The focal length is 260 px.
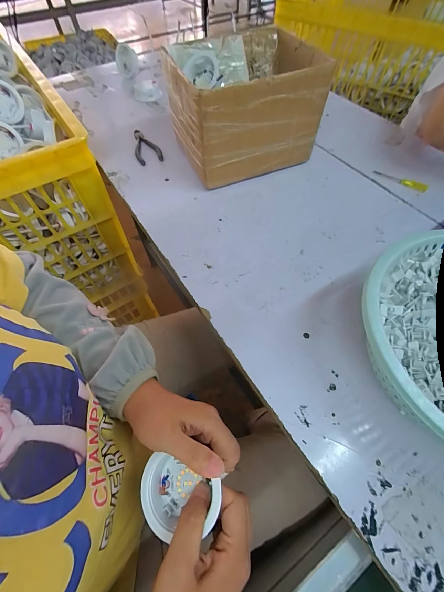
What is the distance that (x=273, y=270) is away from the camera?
1.277 ft

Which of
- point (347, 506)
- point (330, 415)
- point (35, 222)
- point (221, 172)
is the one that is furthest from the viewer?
point (35, 222)

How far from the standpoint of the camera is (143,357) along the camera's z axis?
0.280 metres

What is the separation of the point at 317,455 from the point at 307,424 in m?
0.029

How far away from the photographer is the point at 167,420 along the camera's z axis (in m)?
0.228

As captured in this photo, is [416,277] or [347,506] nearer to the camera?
[347,506]

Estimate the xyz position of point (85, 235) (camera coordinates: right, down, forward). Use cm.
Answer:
(-33.0, -14.7, 63.3)

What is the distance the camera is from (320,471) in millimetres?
261

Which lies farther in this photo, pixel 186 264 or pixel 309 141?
pixel 309 141

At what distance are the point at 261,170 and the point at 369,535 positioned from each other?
0.519 meters

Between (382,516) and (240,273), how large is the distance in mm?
303

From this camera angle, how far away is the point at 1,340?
17.6 cm

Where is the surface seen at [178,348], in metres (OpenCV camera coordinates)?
(-0.080, 0.096, 0.482)

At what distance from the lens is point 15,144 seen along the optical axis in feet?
1.697

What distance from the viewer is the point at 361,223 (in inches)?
17.16

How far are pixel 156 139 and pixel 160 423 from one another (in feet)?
1.947

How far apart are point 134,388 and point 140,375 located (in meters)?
0.014

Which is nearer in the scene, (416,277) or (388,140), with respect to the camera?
(416,277)

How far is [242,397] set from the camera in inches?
37.15

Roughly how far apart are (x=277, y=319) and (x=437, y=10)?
169.3 centimetres

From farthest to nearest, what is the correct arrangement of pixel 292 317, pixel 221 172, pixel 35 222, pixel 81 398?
pixel 35 222
pixel 221 172
pixel 292 317
pixel 81 398

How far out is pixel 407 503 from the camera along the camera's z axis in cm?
24.7

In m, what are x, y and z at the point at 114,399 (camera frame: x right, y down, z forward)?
(-0.103, 0.100, 0.253)
